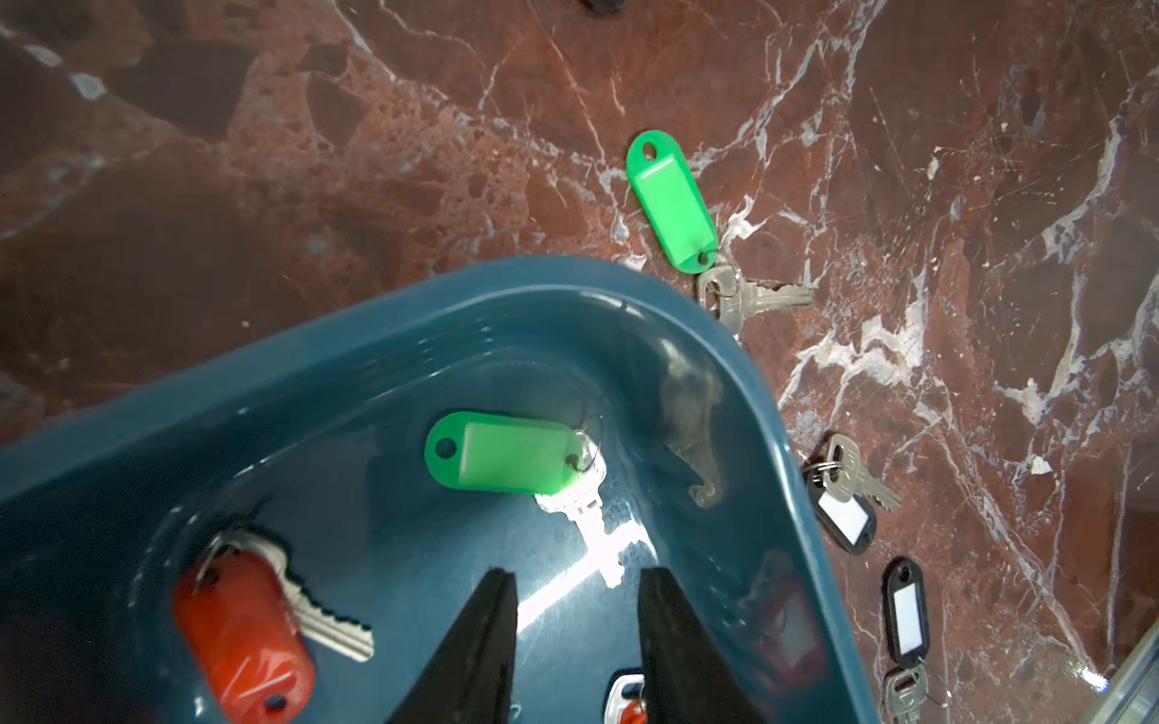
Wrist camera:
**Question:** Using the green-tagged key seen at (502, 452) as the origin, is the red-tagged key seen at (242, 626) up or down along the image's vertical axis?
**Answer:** down

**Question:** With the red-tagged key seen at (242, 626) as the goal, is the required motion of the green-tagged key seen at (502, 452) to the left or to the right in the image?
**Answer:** left

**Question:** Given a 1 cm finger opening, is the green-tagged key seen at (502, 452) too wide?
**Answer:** yes

